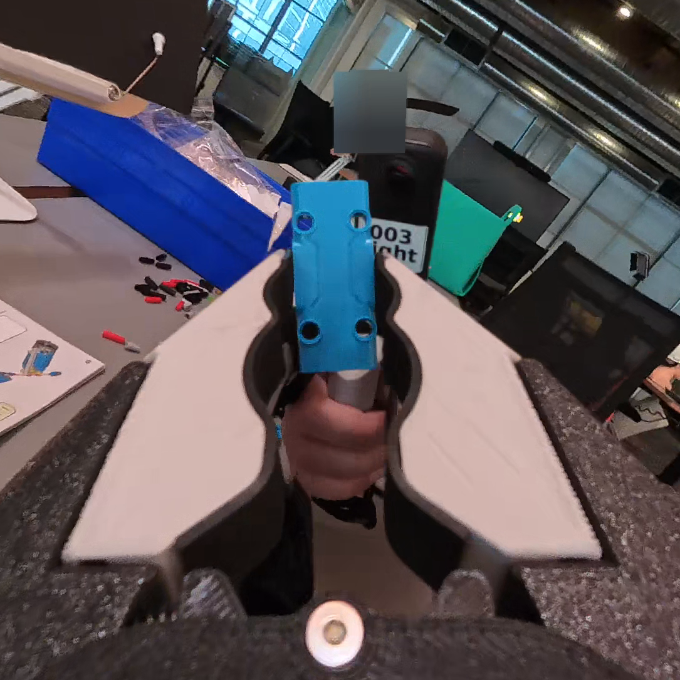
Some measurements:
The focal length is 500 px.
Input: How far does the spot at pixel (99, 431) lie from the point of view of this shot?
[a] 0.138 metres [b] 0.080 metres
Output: [b]
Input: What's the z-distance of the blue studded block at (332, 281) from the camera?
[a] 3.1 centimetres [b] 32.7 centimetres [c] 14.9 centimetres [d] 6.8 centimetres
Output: [c]
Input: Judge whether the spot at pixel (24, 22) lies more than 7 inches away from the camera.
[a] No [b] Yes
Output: [b]
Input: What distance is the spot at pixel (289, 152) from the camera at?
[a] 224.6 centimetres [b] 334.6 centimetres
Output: [b]
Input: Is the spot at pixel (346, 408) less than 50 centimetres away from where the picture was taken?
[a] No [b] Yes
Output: [b]
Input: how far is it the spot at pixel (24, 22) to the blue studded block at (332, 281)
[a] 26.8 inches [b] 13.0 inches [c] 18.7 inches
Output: [b]
